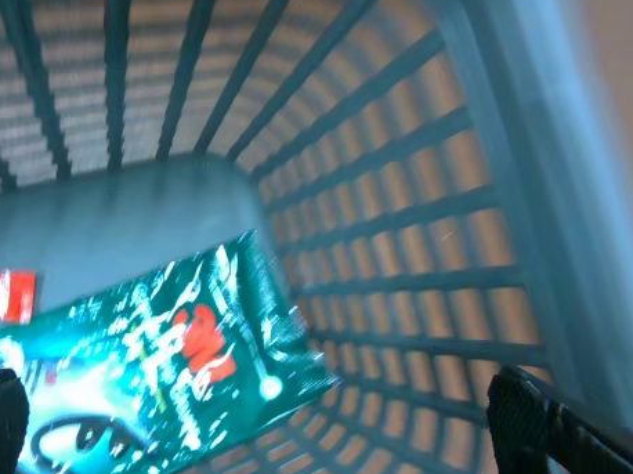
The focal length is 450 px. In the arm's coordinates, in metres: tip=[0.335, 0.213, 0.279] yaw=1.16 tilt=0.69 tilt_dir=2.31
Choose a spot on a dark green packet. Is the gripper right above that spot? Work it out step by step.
Dark green packet: at (165, 366)
Going straight down, the gripper lands at: (148, 332)
Offset right in the image: about 0.012 m
Offset up in the image: about -0.024 m
Image right, in the arm's axes = (cos(yaw), sin(yaw)) = (cos(1.16), sin(1.16)) = (0.399, 0.917)
Image up, in the arm's axes = (-sin(yaw), cos(yaw)) = (-0.917, 0.399)
Move = offset right * image right + offset up * image up = 0.012 * (0.399, 0.917) + (-0.024) * (-0.917, 0.399) = (0.027, 0.001) m
New position = tip + move = (0.335, 0.213) + (0.027, 0.001) = (0.362, 0.214) m
Length of the move = sqrt(0.027^2 + 0.001^2) = 0.027 m
Lined up (within 0.02 m)? 0.027 >= 0.02, so no
